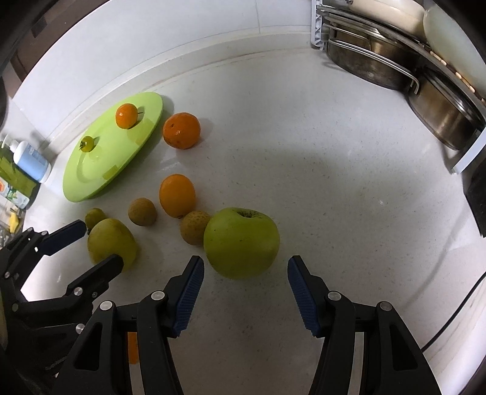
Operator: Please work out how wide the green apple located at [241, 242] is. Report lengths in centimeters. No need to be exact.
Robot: About 5 centimeters
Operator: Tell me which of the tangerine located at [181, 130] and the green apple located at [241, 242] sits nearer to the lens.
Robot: The green apple
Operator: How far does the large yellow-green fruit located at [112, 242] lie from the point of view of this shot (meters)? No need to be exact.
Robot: About 0.12 meters
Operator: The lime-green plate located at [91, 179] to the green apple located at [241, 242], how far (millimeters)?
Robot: About 253 millimeters
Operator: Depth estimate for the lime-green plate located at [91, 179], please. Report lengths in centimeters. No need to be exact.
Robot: About 20 centimeters
